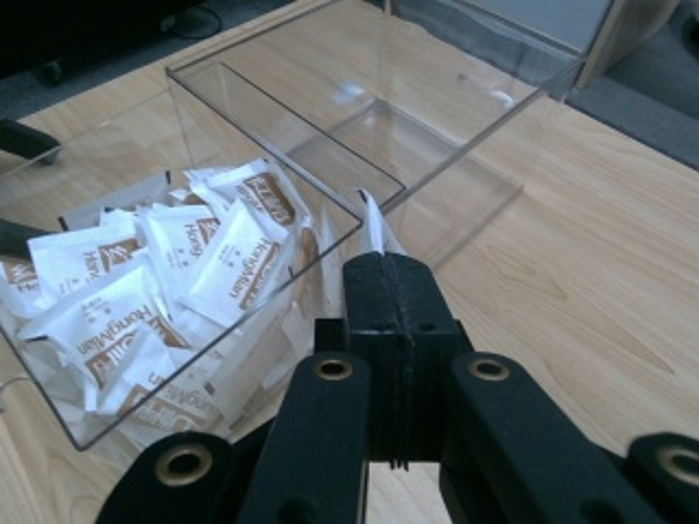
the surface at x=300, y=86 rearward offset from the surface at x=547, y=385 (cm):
7.8
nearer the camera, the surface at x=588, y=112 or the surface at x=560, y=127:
surface at x=560, y=127
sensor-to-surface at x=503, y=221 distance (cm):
34.8
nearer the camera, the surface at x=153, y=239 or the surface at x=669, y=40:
surface at x=153, y=239
